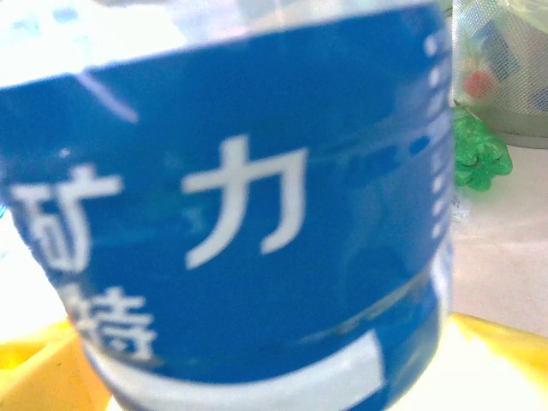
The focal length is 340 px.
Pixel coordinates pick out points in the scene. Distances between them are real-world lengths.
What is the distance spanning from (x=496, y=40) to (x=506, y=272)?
0.23 m

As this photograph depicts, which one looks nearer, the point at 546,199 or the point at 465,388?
the point at 465,388

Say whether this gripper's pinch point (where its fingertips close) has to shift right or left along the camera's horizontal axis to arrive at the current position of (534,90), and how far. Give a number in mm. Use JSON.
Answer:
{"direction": "right", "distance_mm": 273}

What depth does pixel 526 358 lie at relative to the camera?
71 millimetres

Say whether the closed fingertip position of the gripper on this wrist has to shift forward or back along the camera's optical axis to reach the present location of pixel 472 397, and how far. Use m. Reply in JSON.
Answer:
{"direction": "back", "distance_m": 0.018}

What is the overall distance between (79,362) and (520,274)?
14.60 inches

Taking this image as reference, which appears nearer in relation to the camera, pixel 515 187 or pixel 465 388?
pixel 465 388

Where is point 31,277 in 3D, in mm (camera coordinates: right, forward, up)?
(-363, 502, -109)

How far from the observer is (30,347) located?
7.3 cm

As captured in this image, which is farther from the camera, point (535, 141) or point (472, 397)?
point (535, 141)

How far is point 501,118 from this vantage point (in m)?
0.40

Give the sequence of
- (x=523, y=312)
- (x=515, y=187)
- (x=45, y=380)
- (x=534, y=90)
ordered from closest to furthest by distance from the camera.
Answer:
(x=45, y=380) < (x=523, y=312) < (x=534, y=90) < (x=515, y=187)

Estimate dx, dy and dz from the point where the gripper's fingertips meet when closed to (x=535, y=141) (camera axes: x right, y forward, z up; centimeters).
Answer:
(31.0, 30.0, 10.9)

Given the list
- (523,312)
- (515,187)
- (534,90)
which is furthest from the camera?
(515,187)

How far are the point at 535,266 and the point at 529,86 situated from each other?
0.613 ft

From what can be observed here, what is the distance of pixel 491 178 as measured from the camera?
35.5 cm

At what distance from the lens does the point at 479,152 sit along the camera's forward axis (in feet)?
1.13

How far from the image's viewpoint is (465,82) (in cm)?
42.1

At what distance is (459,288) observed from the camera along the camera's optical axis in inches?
12.83

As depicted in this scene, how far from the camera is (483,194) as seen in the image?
0.38m

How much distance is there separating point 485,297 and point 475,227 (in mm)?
80

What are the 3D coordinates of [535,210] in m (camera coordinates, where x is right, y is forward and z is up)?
(0.278, 0.352, -0.005)

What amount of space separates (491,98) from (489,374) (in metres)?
0.42

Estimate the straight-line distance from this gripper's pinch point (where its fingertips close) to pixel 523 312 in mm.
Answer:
307

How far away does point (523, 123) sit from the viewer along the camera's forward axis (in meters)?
0.38

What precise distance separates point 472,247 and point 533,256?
0.169 ft

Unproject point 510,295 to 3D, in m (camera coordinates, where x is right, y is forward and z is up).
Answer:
(0.221, 0.308, -0.084)
